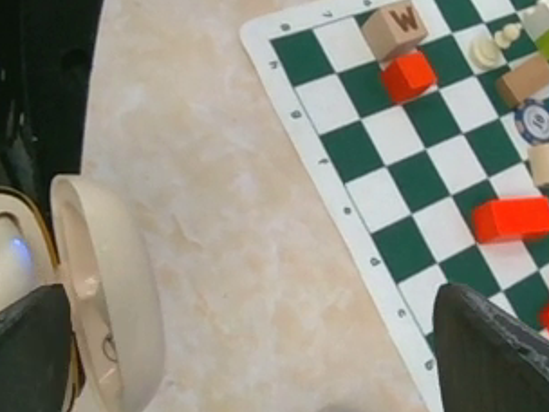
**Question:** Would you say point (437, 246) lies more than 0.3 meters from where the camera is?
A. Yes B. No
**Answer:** A.

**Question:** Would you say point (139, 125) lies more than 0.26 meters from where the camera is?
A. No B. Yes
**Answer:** B.

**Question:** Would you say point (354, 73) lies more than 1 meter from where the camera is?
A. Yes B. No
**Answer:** B.

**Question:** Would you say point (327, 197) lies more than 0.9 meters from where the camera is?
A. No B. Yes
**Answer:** A.

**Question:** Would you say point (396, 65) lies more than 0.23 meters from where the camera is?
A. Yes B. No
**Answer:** A.

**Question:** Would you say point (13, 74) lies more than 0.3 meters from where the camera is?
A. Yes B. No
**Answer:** B.

